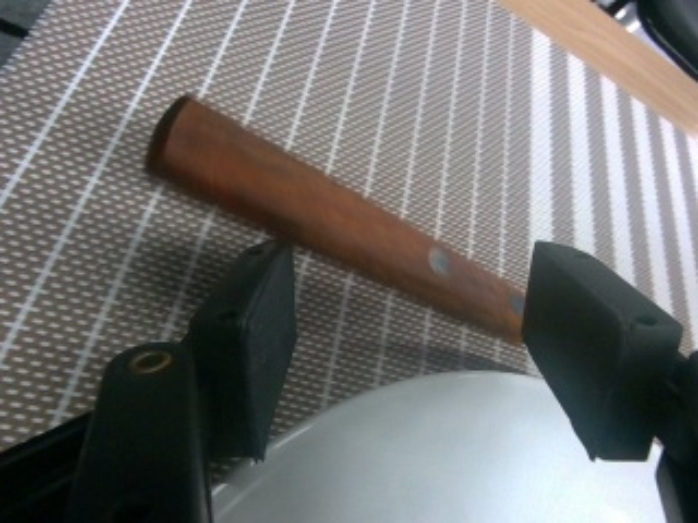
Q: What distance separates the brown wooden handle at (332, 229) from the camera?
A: 11.6 cm.
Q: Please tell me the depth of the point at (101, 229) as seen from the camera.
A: 10.4 cm.
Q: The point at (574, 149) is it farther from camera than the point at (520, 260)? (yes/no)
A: Yes.
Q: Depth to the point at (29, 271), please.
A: 9.5 cm.
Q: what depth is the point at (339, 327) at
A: 12.1 cm.
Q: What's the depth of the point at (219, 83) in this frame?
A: 13.0 cm.
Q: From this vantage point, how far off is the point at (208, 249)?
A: 11.3 cm.
